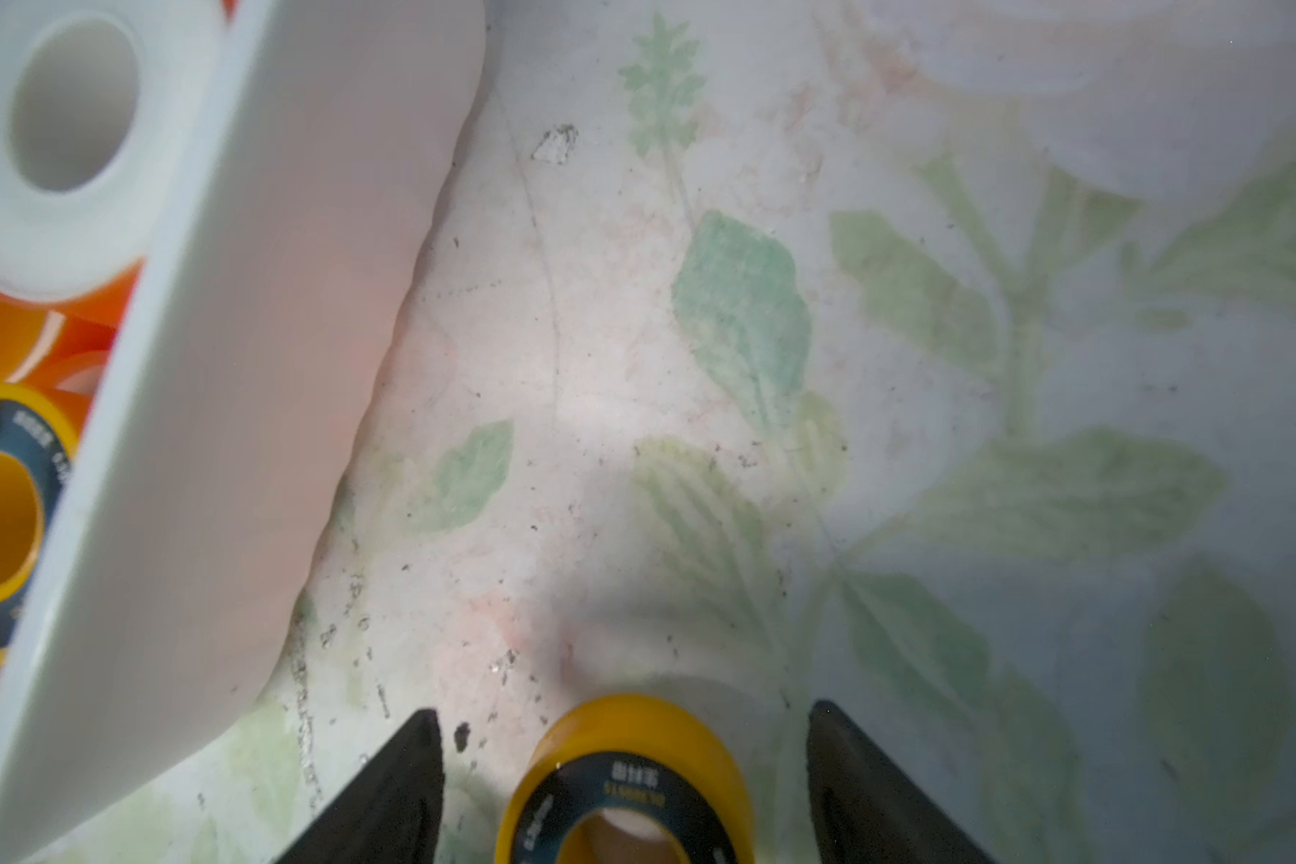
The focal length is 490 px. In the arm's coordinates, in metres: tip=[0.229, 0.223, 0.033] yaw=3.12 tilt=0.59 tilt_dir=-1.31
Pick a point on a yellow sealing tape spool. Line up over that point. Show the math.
Yellow sealing tape spool: pixel (631, 790)
Where the gripper would land: (614, 724)
Offset right in the picture: about 0.003 m
Offset up in the picture: about -0.009 m
Picture right, in the arm's axes = (cos(yaw), sin(yaw)) = (cos(3.12), sin(3.12)) = (-1.000, 0.022)
Picture up, in the arm's axes = (-sin(yaw), cos(yaw)) = (-0.022, -1.000)
Move = offset right * picture right + offset up * picture up = 0.003 * (-1.000, 0.022) + (-0.009) * (-0.022, -1.000) = (-0.003, 0.009) m
Target = tip + move = (0.229, 0.223) + (-0.003, 0.009) = (0.226, 0.232) m
Length of the move = sqrt((-0.003)^2 + 0.009^2) = 0.009 m
Already lined up (within 0.02 m)? 0.009 < 0.02, so yes
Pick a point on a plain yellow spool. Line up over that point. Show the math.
Plain yellow spool: pixel (645, 727)
Where the gripper would land: (614, 724)
Offset right in the picture: about 0.005 m
Offset up in the picture: about -0.002 m
Picture right, in the arm's axes = (cos(yaw), sin(yaw)) = (cos(3.12), sin(3.12)) = (-1.000, 0.022)
Picture up, in the arm's axes = (-sin(yaw), cos(yaw)) = (-0.022, -1.000)
Move = offset right * picture right + offset up * picture up = 0.005 * (-1.000, 0.022) + (-0.002) * (-0.022, -1.000) = (-0.005, 0.002) m
Target = tip + move = (0.229, 0.223) + (-0.005, 0.002) = (0.224, 0.225) m
Length of the move = sqrt((-0.005)^2 + 0.002^2) = 0.005 m
Already lined up (within 0.02 m)? 0.005 < 0.02, so yes
